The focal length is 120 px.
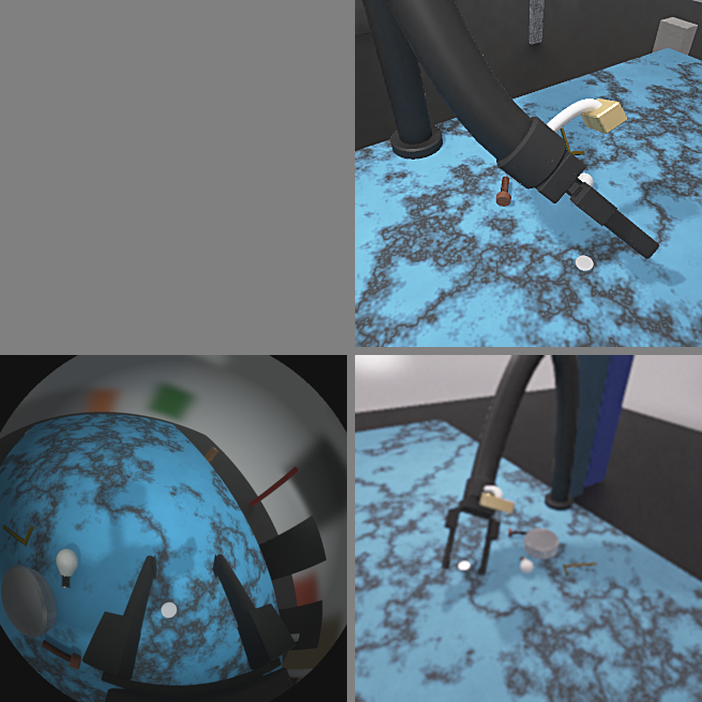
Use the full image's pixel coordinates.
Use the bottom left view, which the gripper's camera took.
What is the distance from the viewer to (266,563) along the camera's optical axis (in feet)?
3.922

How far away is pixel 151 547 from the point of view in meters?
0.175

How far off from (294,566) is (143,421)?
1841 mm

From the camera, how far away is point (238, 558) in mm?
248

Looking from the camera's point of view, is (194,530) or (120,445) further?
(120,445)

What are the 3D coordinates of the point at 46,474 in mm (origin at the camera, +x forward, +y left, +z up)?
(131, 251, 107)

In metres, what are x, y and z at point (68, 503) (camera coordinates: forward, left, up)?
(0.141, 0.163, 0.038)

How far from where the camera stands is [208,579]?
7.54 inches

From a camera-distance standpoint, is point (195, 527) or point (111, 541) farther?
point (195, 527)

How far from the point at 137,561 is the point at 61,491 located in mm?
177

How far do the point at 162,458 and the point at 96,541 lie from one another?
0.875ft

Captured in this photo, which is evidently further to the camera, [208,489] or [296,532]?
[296,532]

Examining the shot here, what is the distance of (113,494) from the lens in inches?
7.24

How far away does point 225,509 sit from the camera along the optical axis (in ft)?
1.008

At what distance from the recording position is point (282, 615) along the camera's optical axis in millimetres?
1169

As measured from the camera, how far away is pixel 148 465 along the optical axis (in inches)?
10.00

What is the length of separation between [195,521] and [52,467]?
0.329 m
